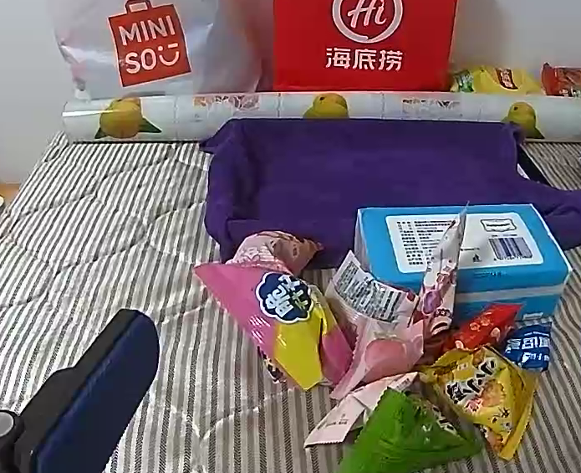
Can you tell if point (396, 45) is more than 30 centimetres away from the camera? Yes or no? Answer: Yes.
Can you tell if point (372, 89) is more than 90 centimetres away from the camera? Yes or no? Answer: No.
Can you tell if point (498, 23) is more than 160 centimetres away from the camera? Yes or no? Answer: No.
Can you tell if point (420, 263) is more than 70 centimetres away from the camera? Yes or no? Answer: No.
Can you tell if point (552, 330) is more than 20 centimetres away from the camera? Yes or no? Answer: Yes.
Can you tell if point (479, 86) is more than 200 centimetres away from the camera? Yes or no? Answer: No.
